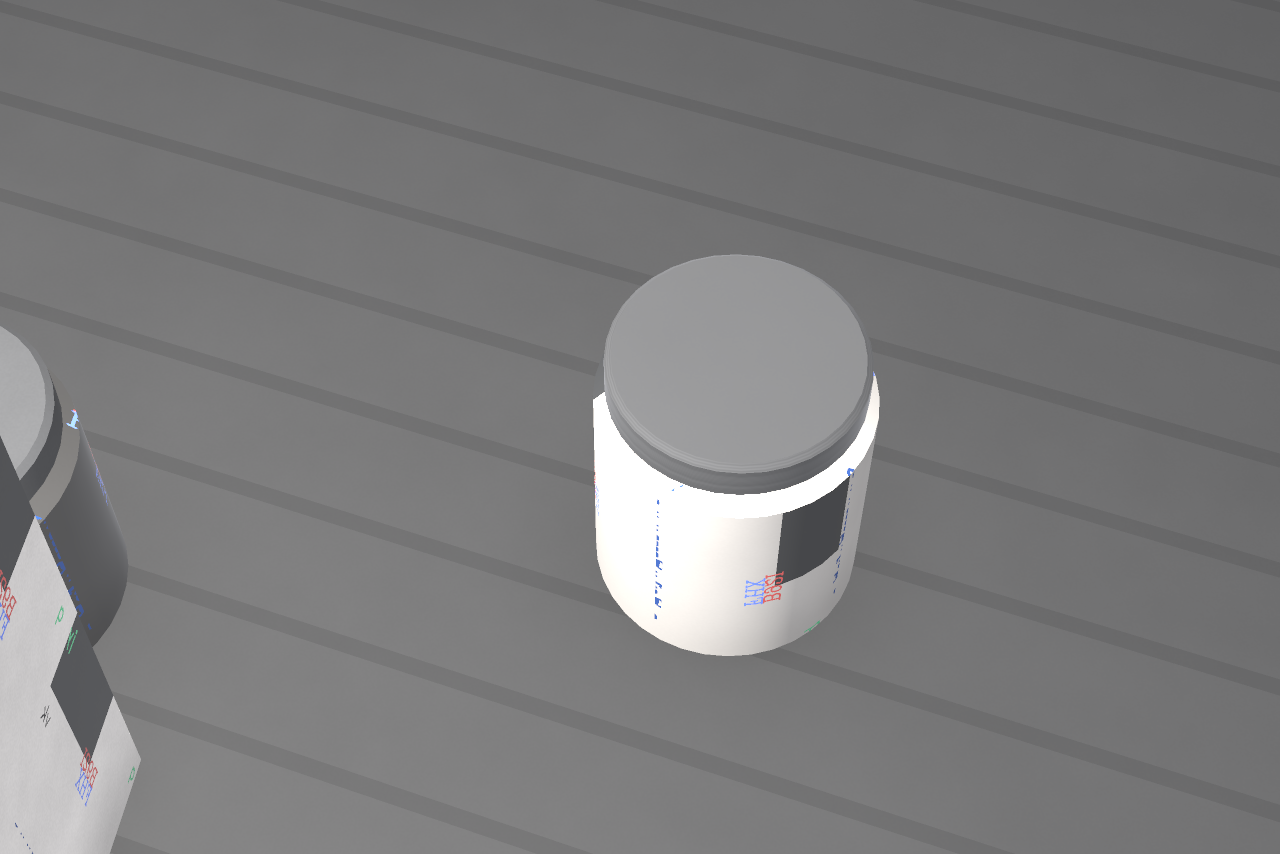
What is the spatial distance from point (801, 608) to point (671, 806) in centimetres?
7.2

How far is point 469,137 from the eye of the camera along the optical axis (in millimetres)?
792

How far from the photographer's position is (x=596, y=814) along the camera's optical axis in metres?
0.640

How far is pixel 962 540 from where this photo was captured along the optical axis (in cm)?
69.5

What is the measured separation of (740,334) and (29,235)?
29.6 cm

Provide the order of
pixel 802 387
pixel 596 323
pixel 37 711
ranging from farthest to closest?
1. pixel 596 323
2. pixel 802 387
3. pixel 37 711

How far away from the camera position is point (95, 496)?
2.093 ft

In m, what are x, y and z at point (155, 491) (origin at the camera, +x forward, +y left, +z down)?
(0.704, 0.160, 0.021)

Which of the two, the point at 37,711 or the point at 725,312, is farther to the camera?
the point at 725,312

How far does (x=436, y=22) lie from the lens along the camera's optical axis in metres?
0.825

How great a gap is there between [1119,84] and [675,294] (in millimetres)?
274

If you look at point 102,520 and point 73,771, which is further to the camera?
point 102,520

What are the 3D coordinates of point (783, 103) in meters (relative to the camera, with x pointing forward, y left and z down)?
(0.802, -0.054, -0.122)

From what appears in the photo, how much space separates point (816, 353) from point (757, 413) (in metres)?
0.027

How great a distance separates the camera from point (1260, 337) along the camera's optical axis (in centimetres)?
74.2

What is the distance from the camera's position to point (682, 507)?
1.962 ft

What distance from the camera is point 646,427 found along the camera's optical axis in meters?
0.589
